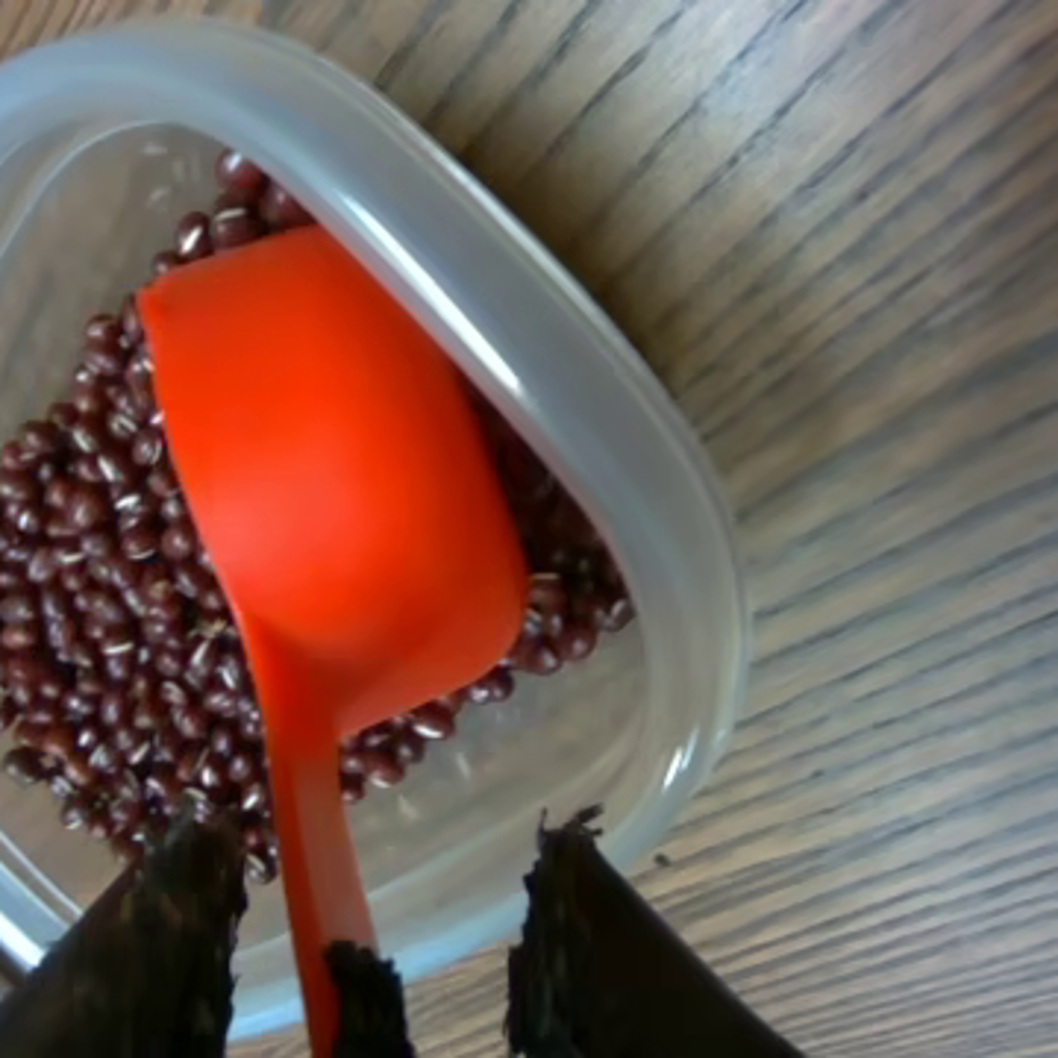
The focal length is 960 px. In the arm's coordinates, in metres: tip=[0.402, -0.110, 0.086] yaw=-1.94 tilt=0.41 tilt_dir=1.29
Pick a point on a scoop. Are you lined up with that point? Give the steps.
Scoop: at (348, 504)
Going straight down, the gripper lands at: (555, 593)
Error right in the image ≈ -0.019 m
Error up in the image ≈ 0.024 m
Image right, in the arm's axes = (cos(yaw), sin(yaw)) = (cos(-1.94), sin(-1.94)) = (-0.361, -0.933)
Image up, in the arm's axes = (-sin(yaw), cos(yaw)) = (0.933, -0.361)
Move = error right × image right + error up × image up = -0.019 × (-0.361, -0.933) + 0.024 × (0.933, -0.361) = (0.029, 0.009) m
Goal = tip + move = (0.402, -0.110) + (0.029, 0.009) = (0.431, -0.101) m
Length of the move = √(0.029² + 0.009²) = 0.030 m
Lined up (within 0.02 m)? 0.030 ≥ 0.02, so no
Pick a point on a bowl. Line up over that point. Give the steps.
Bowl: at (60, 151)
Going straight down, the gripper lands at: (555, 593)
Error right in the image ≈ -0.054 m
Error up in the image ≈ 0.063 m
Image right, in the arm's axes = (cos(yaw), sin(yaw)) = (cos(-1.94), sin(-1.94)) = (-0.361, -0.933)
Image up, in the arm's axes = (-sin(yaw), cos(yaw)) = (0.933, -0.361)
Move = error right × image right + error up × image up = -0.054 × (-0.361, -0.933) + 0.063 × (0.933, -0.361) = (0.078, 0.028) m
Goal = tip + move = (0.402, -0.110) + (0.078, 0.028) = (0.480, -0.082) m
Length of the move = √(0.078² + 0.028²) = 0.083 m
Lined up before the move (within 0.02 m)? 0.083 ≥ 0.02, so no
